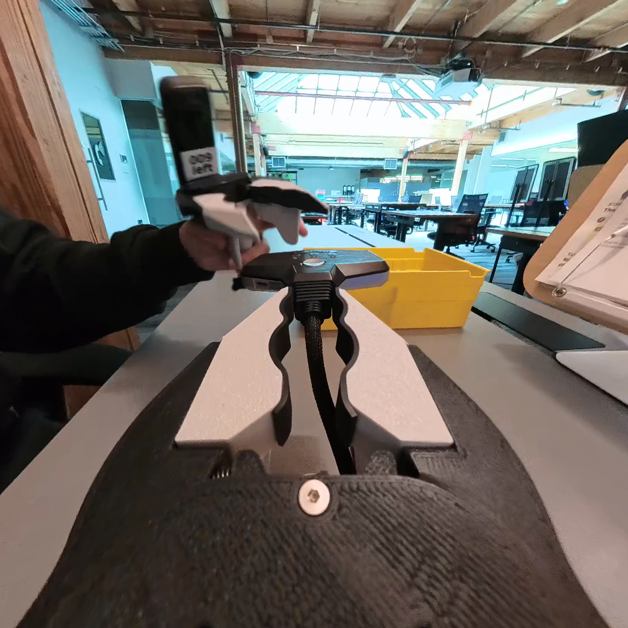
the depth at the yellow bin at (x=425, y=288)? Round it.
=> The z-distance from the camera to the yellow bin at (x=425, y=288) is 0.4 meters.
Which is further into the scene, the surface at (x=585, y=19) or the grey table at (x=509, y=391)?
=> Of the surface at (x=585, y=19) and the grey table at (x=509, y=391), the more distant from the viewpoint is the surface at (x=585, y=19).
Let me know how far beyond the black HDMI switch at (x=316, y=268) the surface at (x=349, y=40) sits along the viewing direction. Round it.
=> Measured from the camera, the surface at (x=349, y=40) sits behind the black HDMI switch at (x=316, y=268) by 4.1 meters.
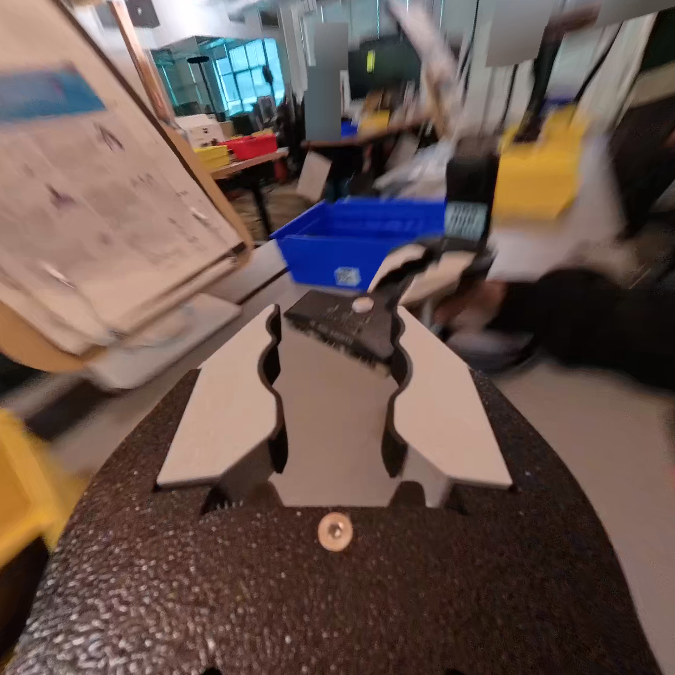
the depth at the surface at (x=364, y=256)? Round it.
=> The z-distance from the camera to the surface at (x=364, y=256) is 0.5 meters.
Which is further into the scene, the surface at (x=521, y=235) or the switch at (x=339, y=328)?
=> Of the surface at (x=521, y=235) and the switch at (x=339, y=328), the more distant from the viewpoint is the surface at (x=521, y=235).
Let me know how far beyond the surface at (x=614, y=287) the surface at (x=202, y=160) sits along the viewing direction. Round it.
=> Measured from the camera, the surface at (x=202, y=160) sits behind the surface at (x=614, y=287) by 1.4 meters.
